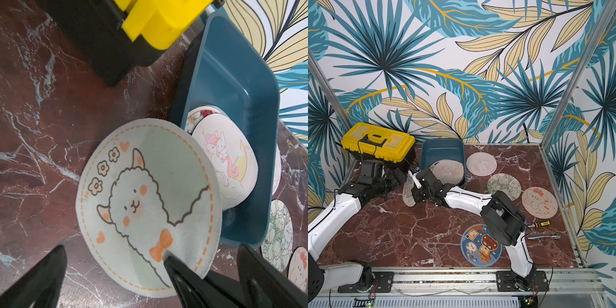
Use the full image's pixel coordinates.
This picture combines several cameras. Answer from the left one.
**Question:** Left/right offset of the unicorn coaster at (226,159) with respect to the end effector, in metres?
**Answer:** 0.150 right

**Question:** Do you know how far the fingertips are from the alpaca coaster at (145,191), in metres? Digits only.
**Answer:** 0.084

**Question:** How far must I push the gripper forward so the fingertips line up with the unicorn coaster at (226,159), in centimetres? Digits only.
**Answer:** 24.0

